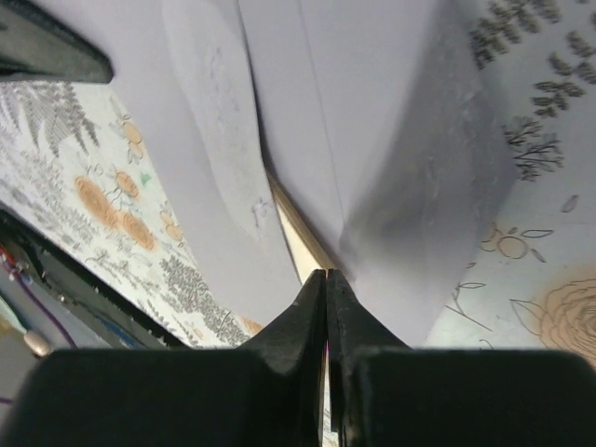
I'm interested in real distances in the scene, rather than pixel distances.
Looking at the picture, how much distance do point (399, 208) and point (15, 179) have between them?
0.353 metres

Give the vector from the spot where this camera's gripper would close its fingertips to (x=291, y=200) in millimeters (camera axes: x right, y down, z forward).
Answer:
(-14, -29, 14)

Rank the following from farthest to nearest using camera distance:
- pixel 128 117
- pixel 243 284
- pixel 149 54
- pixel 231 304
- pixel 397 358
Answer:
1. pixel 231 304
2. pixel 243 284
3. pixel 128 117
4. pixel 149 54
5. pixel 397 358

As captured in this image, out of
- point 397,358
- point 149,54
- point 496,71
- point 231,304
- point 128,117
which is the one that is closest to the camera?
point 397,358

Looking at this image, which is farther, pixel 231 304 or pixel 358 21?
pixel 231 304

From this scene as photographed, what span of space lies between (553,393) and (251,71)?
0.434 feet

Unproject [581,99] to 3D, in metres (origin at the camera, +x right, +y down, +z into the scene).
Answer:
(0.064, -0.028, 0.086)

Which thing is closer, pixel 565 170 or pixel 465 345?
pixel 565 170

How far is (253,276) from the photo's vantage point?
8.33 inches

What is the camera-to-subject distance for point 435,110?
0.353 ft

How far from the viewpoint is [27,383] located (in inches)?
1.35

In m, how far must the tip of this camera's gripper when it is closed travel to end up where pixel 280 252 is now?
0.042

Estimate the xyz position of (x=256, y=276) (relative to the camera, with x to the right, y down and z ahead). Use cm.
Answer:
(-2.1, 2.7, 21.0)

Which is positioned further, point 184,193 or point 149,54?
point 184,193

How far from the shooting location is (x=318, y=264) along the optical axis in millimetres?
169

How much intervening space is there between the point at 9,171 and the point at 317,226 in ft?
1.039

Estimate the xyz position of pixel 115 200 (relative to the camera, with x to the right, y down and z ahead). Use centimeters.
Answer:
(-11.3, -1.4, 26.1)

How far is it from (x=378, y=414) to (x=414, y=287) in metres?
0.125

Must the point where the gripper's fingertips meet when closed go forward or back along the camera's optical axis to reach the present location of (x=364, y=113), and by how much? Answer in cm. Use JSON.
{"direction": "back", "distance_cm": 2.8}

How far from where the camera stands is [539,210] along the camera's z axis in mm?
105

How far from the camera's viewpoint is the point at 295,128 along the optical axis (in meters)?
0.141

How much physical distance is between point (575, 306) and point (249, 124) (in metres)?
0.125

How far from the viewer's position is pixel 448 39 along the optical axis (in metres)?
0.096

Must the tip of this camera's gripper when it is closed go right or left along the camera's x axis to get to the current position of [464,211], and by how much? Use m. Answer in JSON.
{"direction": "right", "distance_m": 0.040}

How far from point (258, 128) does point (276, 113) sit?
0.041 ft

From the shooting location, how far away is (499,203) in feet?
0.363

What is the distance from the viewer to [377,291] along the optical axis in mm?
162
